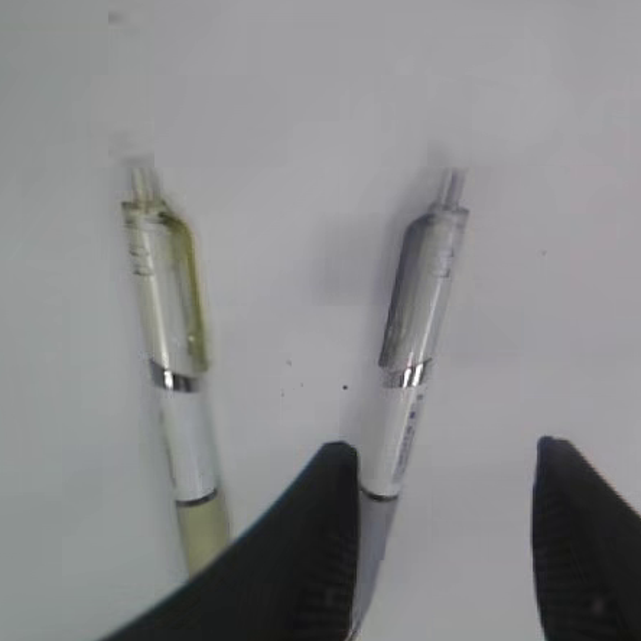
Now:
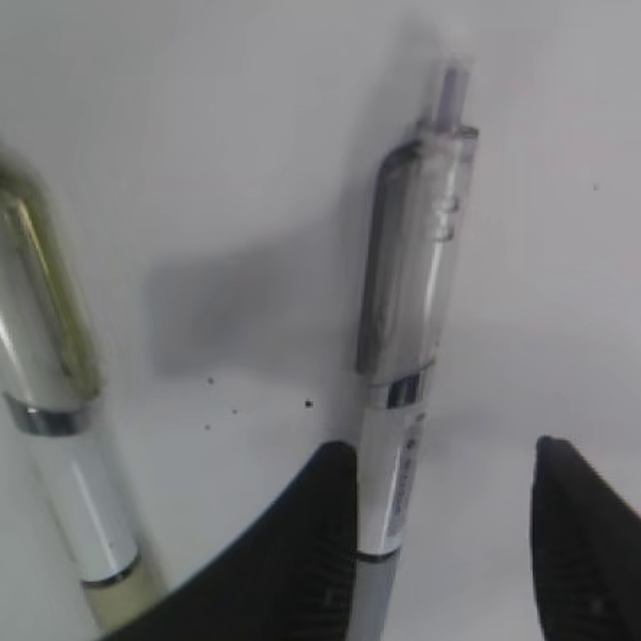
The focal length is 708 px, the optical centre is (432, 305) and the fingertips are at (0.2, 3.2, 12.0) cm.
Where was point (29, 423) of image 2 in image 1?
[162, 381]
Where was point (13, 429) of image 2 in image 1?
[151, 383]
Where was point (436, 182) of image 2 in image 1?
[441, 239]
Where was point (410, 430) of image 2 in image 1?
[413, 406]
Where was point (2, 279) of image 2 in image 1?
[163, 284]
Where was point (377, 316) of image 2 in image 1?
[396, 327]
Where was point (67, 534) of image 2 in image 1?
[172, 465]
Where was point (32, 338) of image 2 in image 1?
[174, 325]
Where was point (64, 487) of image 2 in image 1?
[176, 429]
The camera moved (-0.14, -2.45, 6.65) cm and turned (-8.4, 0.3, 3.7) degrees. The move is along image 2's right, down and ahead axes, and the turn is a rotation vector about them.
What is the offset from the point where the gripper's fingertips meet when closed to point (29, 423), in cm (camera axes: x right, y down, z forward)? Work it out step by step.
Same point in image 1: (162, 381)
Lens distortion: small
With the camera's turn undone = (162, 381) rotated by (8.4, -0.3, -3.7) degrees = (162, 294)
Disparity in x = 162 − 29 = 133 px
Pixels from centre = 162 − 432 = -270 px
Depth = (focal length × move right − pixels from centre × move ahead) ÷ disparity = (708 × (-0.14) − (-270) × 6.65) ÷ 133 = (-99.12 − (-1795.5)) ÷ 133 = 1696.38 ÷ 133 = 12.8 cm
Right of the camera = (x − centre x) × depth ÷ focal length = (29 − 432) × 12.8 ÷ 708 = -7.3 cm
Down from the camera = (y − centre y) × depth ÷ focal length = (423 − 305) × 12.8 ÷ 708 = 2.1 cm
Offset = (right, down, depth) − fingertips = (-7.3, 2.1, 12.8) − (0.2, 3.2, 12.0) = (-7.5, -1.1, 0.8) cm
Between the fingers? no
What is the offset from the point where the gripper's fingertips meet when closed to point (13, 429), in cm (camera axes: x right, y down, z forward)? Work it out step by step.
Same point in image 1: (151, 383)
Lens distortion: small
With the camera's turn undone = (151, 383) rotated by (8.4, -0.3, -3.7) degrees = (151, 297)
Disparity in x = 151 − 13 = 138 px
Pixels from centre = 151 − 432 = -281 px
Depth = (focal length × move right − pixels from centre × move ahead) ÷ disparity = (708 × (-0.14) − (-281) × 6.65) ÷ 138 = (-99.12 − (-1868.65)) ÷ 138 = 1769.53 ÷ 138 = 12.8 cm
Right of the camera = (x − centre x) × depth ÷ focal length = (13 − 432) × 12.8 ÷ 708 = -7.6 cm
Down from the camera = (y − centre y) × depth ÷ focal length = (429 − 305) × 12.8 ÷ 708 = 2.2 cm
Offset = (right, down, depth) − fingertips = (-7.6, 2.2, 12.8) − (0.2, 3.2, 12.0) = (-7.8, -1.0, 0.8) cm
Between the fingers? no
